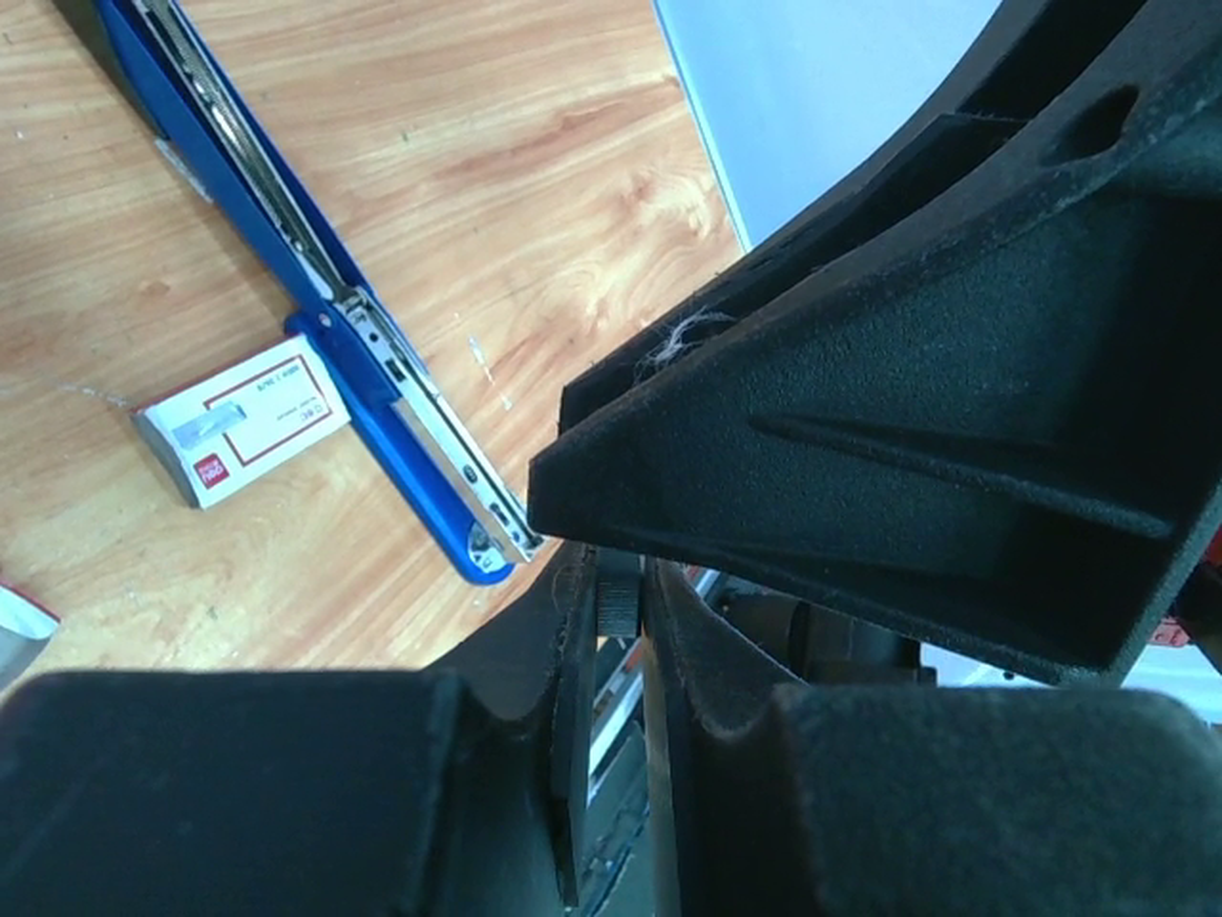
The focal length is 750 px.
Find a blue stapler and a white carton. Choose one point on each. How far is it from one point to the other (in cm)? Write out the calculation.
Blue stapler: pixel (214, 138), depth: about 25.6 cm
White carton: pixel (239, 421), depth: about 26.8 cm
Difference across the image: about 9.8 cm
Depth difference = 26.8 - 25.6 = 1.2 cm
Straight-line distance = sqrt(difference across the image^2 + depth difference^2) = sqrt(9.8^2 + 1.2^2) = 9.9 cm
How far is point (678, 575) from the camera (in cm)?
12.1
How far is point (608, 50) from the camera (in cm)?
47.9
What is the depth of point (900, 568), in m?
0.102
